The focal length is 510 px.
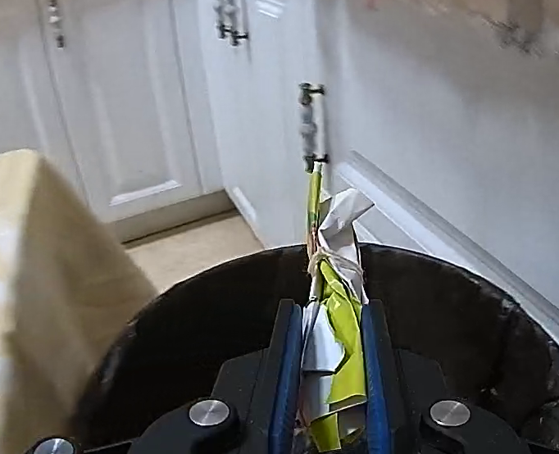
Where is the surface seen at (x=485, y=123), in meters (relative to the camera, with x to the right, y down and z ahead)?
(0.152, -0.076, 0.347)

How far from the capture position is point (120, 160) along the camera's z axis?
1.188 meters

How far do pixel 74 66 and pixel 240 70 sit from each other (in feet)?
1.371

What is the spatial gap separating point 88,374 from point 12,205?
0.400 feet

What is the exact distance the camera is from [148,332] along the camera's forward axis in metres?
0.330

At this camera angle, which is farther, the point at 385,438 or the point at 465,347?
the point at 465,347

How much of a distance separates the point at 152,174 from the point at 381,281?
98.9 centimetres

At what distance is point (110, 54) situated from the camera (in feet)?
3.396

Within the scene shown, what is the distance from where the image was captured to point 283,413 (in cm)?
8.2

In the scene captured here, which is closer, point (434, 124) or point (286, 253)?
point (286, 253)

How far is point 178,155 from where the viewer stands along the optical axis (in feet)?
4.074

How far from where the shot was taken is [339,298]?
127mm

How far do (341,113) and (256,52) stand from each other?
0.882ft

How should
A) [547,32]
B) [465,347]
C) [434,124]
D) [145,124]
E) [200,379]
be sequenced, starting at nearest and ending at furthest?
[547,32]
[465,347]
[200,379]
[434,124]
[145,124]

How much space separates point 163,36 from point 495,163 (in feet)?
2.994

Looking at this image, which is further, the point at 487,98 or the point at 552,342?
the point at 487,98

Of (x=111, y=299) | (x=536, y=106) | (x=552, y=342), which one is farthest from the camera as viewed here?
(x=111, y=299)

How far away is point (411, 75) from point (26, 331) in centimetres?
35.6

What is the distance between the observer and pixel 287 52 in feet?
2.131

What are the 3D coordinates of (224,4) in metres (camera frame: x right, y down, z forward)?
(-0.097, -0.367, 0.781)

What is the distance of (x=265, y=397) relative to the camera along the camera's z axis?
8.6 cm

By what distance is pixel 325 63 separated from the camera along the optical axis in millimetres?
560

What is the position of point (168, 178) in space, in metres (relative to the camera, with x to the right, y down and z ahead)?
(-0.284, -0.121, 1.267)
